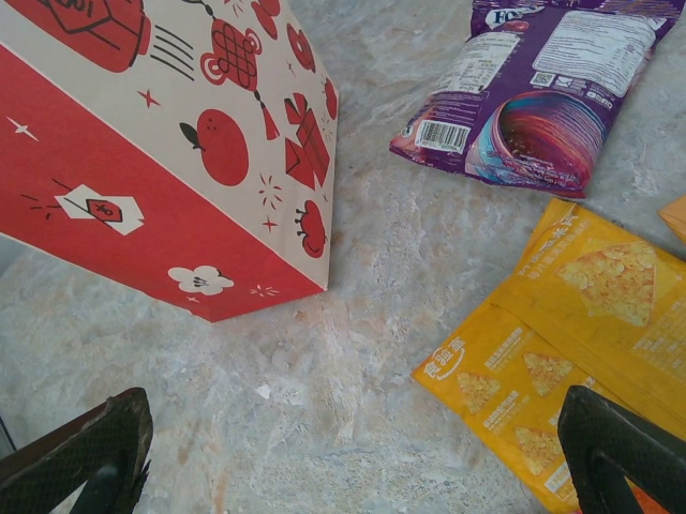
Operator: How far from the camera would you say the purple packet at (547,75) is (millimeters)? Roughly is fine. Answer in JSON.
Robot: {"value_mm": 258}
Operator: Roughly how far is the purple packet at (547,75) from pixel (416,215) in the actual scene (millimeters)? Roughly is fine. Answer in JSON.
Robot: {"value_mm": 118}
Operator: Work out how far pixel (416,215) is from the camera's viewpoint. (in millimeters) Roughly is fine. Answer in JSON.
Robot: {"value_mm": 292}
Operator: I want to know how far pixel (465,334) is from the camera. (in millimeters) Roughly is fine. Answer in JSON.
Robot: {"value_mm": 219}
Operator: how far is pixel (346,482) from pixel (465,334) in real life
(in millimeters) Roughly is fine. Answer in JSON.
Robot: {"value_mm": 106}
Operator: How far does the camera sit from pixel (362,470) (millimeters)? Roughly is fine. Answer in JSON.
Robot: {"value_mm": 231}
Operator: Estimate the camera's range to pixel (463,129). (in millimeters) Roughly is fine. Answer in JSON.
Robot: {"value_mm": 267}
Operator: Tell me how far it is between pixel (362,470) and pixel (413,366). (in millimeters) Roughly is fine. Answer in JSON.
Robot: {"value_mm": 63}
